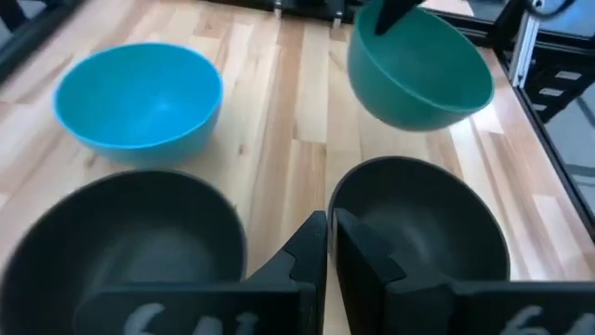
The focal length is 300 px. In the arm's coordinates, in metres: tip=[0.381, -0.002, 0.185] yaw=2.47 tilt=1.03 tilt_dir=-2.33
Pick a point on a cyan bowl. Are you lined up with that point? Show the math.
Cyan bowl: at (420, 75)
Where the gripper would land if lowered vertically: (283, 330)
Error right in the image ~ 0.137 m
Error up in the image ~ 0.239 m
Image right, in the arm's axes = (cos(yaw), sin(yaw)) = (cos(2.47), sin(2.47)) = (-0.783, 0.622)
Image up, in the arm's axes = (-sin(yaw), cos(yaw)) = (-0.622, -0.783)
Move = error right * image right + error up * image up = 0.137 * (-0.783, 0.622) + 0.239 * (-0.622, -0.783) = (-0.256, -0.102) m
Target = tip + move = (0.381, -0.002) + (-0.256, -0.102) = (0.125, -0.104) m
Length of the move = sqrt((-0.256)**2 + (-0.102)**2) = 0.276 m
Lined up (within 0.02 m)? 0.276 >= 0.02, so no
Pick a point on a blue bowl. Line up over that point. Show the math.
Blue bowl: at (137, 99)
Where the gripper would land if lowered vertically: (283, 330)
Error right in the image ~ -0.180 m
Error up in the image ~ 0.225 m
Image right, in the arm's axes = (cos(yaw), sin(yaw)) = (cos(2.47), sin(2.47)) = (-0.783, 0.622)
Image up, in the arm's axes = (-sin(yaw), cos(yaw)) = (-0.622, -0.783)
Move = error right * image right + error up * image up = -0.180 * (-0.783, 0.622) + 0.225 * (-0.622, -0.783) = (0.001, -0.288) m
Target = tip + move = (0.381, -0.002) + (0.001, -0.288) = (0.382, -0.290) m
Length of the move = sqrt(0.001**2 + (-0.288)**2) = 0.288 m
Lined up before the move (within 0.02 m)? 0.288 >= 0.02, so no
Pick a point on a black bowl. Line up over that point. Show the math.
Black bowl: at (402, 194)
Where the gripper would land if lowered vertically: (283, 330)
Error right in the image ~ 0.112 m
Error up in the image ~ 0.117 m
Image right, in the arm's axes = (cos(yaw), sin(yaw)) = (cos(2.47), sin(2.47)) = (-0.783, 0.622)
Image up, in the arm's axes = (-sin(yaw), cos(yaw)) = (-0.622, -0.783)
Move = error right * image right + error up * image up = 0.112 * (-0.783, 0.622) + 0.117 * (-0.622, -0.783) = (-0.160, -0.022) m
Target = tip + move = (0.381, -0.002) + (-0.160, -0.022) = (0.221, -0.024) m
Length of the move = sqrt((-0.160)**2 + (-0.022)**2) = 0.162 m
Lined up before the move (within 0.02 m)? 0.162 >= 0.02, so no
